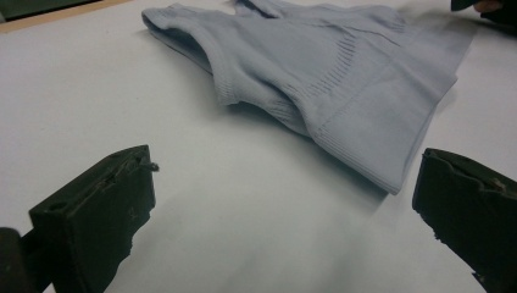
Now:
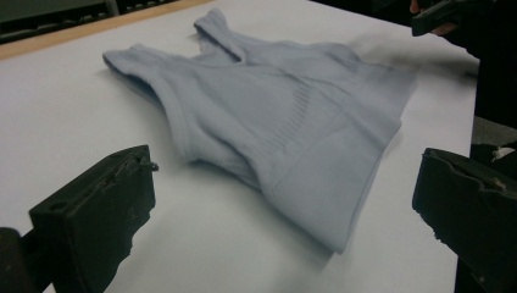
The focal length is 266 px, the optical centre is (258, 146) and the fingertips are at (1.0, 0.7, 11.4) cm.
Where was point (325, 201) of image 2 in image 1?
[376, 144]
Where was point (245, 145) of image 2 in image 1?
[290, 85]
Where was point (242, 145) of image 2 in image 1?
[286, 85]
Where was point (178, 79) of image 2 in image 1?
[218, 28]
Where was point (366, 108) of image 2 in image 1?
[418, 59]
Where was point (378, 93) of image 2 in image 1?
[430, 49]
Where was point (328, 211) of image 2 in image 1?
[380, 154]
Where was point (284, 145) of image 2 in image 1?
[330, 89]
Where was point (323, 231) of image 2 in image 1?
[376, 170]
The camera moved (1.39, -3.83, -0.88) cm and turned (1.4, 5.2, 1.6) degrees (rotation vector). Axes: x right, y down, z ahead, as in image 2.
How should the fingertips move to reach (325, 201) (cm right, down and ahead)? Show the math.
Match in image 1: (376, 144)
Lens distortion: small
With the camera's turn undone = (376, 144) rotated by (-1.4, -5.2, -1.6) degrees = (348, 148)
Disparity in y = 148 − 201 = -53 px
Pixels from centre = 148 − 146 = 2 px
Depth = (focal length × move down − pixels from centre × move ahead) / disparity = (266 × (-3.83) − 2 × (-0.88)) / (-53) = (-1018.78 − (-1.76)) / (-53) = -1017.02 / (-53) = 19.2 cm
Right of the camera = (x − centre x) × depth / focal length = (325 − 258) × 19.2 / 266 = 4.8 cm
Down from the camera = (y − centre y) × depth / focal length = (201 − 146) × 19.2 / 266 = 4.0 cm
From the fingertips = (right, down, depth) − fingertips = (4.8, 4.0, 19.2) − (1.0, 0.7, 11.4) = (3.8, 3.3, 7.8) cm
Would closing now pinch that exact spot? no
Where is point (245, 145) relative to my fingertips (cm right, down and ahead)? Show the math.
Match in image 1: (290, 85)
Lens distortion: small
With the camera's turn undone = (290, 85) rotated by (-1.4, -5.2, -1.6) degrees = (264, 92)
Disparity in y = 92 − 145 = -53 px
Pixels from centre = 92 − 146 = -54 px
Depth = (focal length × move down − pixels from centre × move ahead) / disparity = (266 × (-3.83) − (-54) × (-0.88)) / (-53) = (-1018.78 − 47.52) / (-53) = -1066.3 / (-53) = 20.1 cm
Right of the camera = (x − centre x) × depth / focal length = (245 − 258) × 20.1 / 266 = -1.0 cm
Down from the camera = (y − centre y) × depth / focal length = (145 − 146) × 20.1 / 266 = -0.1 cm
From the fingertips = (right, down, depth) − fingertips = (-1.0, -0.1, 20.1) − (1.0, 0.7, 11.4) = (-2.0, -0.8, 8.7) cm
Would closing now pinch that exact spot? no
